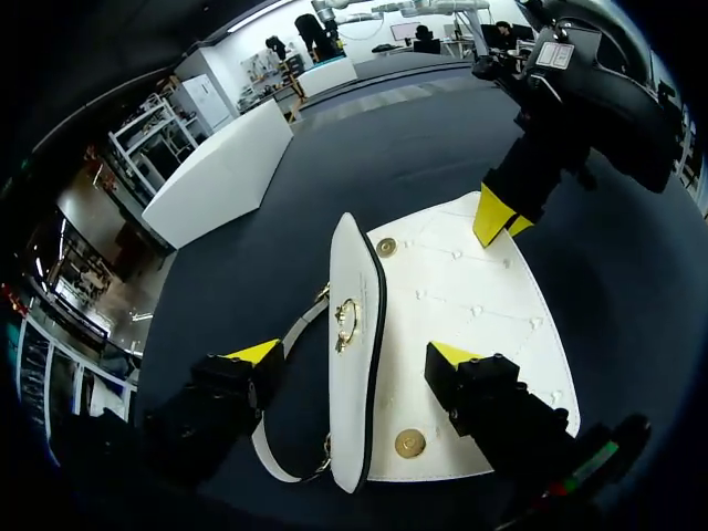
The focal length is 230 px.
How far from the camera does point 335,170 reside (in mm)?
403

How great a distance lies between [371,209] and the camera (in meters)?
0.305

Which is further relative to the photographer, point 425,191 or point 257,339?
point 425,191

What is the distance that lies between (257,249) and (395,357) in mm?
288

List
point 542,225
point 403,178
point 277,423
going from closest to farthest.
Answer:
1. point 277,423
2. point 542,225
3. point 403,178

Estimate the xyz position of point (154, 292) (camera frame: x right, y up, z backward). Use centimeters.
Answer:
(-273.0, -39.8, -232.3)

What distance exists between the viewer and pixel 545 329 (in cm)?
10.1

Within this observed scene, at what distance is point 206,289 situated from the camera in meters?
0.338

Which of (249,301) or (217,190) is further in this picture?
(217,190)

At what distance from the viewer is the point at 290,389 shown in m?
0.196

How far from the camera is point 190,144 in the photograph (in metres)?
2.826

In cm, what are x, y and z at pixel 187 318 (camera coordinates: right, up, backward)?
(-28.2, -9.3, -31.7)

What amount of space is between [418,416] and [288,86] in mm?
5436

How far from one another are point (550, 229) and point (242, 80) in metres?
5.763

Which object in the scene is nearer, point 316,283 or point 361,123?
point 316,283

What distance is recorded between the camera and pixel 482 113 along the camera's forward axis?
1.255 ft

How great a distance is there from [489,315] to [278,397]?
19.9 centimetres

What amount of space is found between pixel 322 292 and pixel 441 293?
0.136 metres

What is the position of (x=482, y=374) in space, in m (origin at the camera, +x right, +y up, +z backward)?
(0.046, -0.039, -0.067)

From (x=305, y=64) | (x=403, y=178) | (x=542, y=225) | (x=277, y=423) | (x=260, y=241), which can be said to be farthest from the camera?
(x=305, y=64)

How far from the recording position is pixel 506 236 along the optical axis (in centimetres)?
14.6

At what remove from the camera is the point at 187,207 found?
398mm

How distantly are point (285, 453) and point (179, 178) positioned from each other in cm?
47.8
